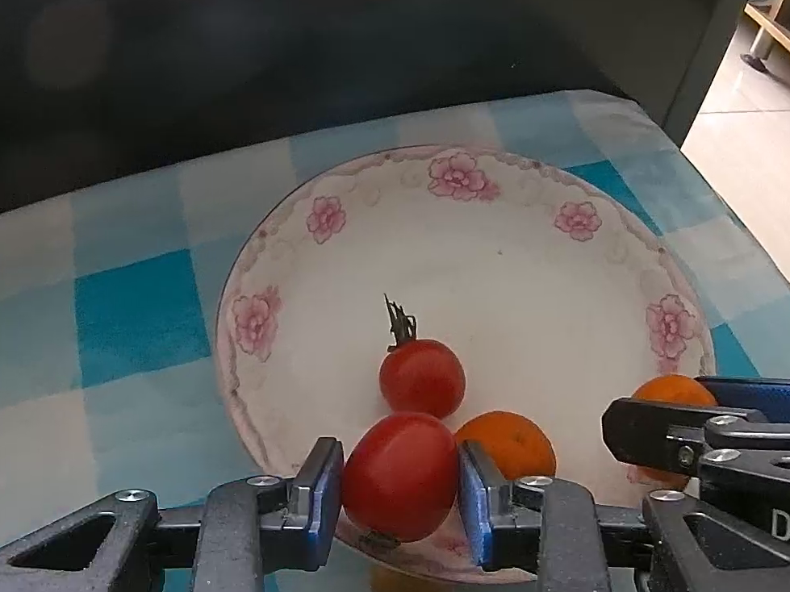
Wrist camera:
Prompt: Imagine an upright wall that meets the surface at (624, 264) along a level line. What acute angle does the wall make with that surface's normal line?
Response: roughly 48 deg

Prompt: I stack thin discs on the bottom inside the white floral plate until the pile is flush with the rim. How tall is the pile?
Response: roughly 1.1 inches

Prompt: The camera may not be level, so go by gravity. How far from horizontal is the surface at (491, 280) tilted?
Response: roughly 2 deg

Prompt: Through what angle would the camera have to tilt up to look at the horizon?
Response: roughly 55 deg

